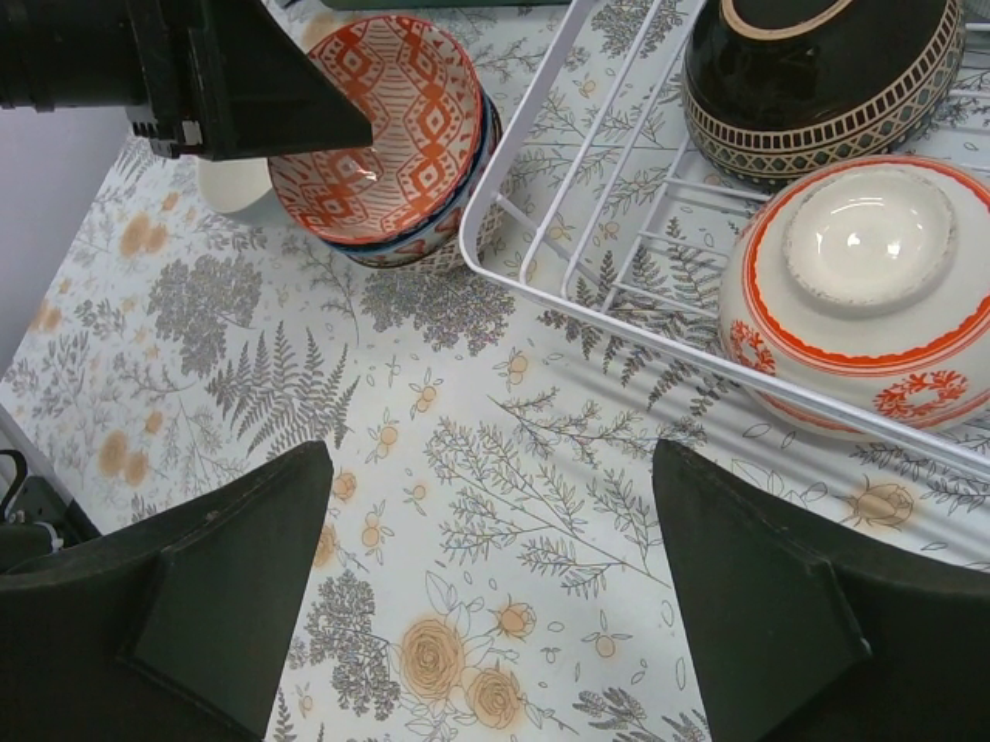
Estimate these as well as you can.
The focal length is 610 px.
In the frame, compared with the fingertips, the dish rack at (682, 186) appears higher.
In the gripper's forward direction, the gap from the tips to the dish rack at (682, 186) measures 20.1 centimeters.
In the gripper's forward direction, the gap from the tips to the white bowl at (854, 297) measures 6.2 centimeters.
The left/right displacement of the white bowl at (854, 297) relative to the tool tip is 11.5 centimeters to the right.
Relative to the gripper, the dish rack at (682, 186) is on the right.
